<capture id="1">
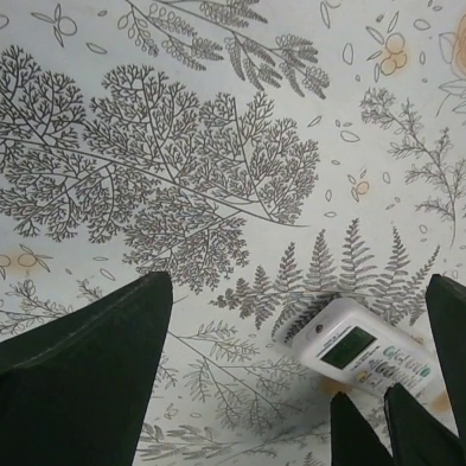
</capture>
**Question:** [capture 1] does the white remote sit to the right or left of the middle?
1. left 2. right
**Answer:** 2

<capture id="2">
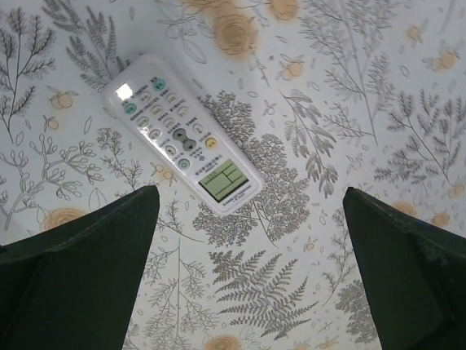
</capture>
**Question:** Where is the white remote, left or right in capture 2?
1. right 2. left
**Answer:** 2

